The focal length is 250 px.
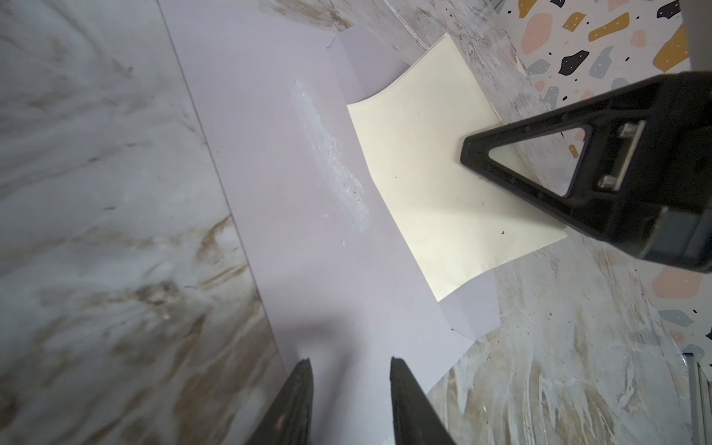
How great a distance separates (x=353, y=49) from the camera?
0.623ft

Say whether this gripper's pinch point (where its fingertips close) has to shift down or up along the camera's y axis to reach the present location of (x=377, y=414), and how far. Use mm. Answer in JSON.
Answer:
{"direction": "down", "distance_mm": 22}

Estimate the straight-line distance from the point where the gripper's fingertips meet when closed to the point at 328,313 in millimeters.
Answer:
27

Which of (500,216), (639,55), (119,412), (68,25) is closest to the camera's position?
(119,412)

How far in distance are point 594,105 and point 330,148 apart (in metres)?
0.13

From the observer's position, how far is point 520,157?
144mm

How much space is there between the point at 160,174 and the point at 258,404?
3.45 inches

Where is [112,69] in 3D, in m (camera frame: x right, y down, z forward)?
(-0.094, -0.061, 0.098)

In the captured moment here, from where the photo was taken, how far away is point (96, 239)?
0.08m

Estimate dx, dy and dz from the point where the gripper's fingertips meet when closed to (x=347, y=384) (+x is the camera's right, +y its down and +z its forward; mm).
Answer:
(-1, 9, 12)

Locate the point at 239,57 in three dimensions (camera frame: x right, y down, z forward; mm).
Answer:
(-59, -88, 132)

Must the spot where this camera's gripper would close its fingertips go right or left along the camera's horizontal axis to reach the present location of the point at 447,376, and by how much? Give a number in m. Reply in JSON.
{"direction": "right", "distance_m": 0.053}

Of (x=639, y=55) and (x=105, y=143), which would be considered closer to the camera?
(x=105, y=143)

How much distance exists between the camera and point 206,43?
12.4 centimetres

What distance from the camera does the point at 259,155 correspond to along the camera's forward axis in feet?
0.39

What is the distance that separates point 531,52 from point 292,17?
577 mm

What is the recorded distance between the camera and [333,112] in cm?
15.5

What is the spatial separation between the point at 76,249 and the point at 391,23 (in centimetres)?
27.9

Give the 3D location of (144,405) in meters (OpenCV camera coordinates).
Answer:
(-0.061, 0.047, 0.073)

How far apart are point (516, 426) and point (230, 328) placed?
175 mm

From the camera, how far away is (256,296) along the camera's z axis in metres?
0.10

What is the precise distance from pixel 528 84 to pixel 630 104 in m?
0.43

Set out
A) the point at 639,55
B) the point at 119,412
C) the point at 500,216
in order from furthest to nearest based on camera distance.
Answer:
the point at 639,55 > the point at 500,216 > the point at 119,412

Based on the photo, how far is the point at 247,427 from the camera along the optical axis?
0.276ft

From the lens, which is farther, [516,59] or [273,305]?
[516,59]

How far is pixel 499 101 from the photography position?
326 millimetres

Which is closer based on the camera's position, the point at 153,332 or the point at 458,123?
the point at 153,332
